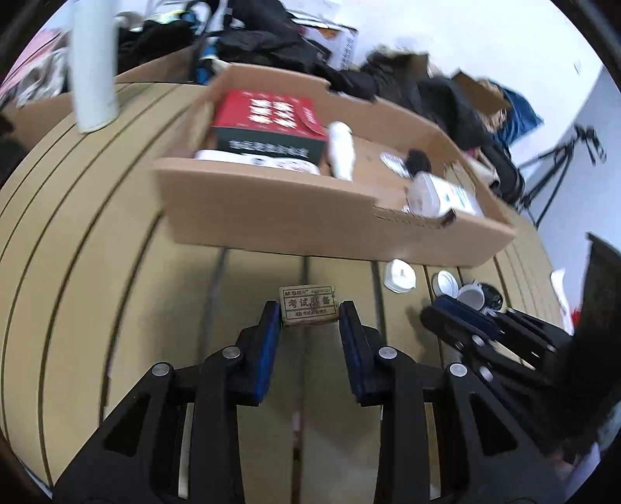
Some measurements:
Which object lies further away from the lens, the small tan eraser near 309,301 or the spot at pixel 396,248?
the spot at pixel 396,248
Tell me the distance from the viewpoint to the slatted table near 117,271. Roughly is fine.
roughly 122 mm
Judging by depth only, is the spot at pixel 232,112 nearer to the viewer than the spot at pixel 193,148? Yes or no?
no
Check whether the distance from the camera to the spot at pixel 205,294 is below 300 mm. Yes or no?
yes
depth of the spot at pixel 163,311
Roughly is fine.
roughly 122 mm
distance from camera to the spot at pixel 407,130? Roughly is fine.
roughly 293 mm
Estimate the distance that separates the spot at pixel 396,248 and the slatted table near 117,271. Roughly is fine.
roughly 200 mm
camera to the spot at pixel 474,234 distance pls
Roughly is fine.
roughly 160 mm
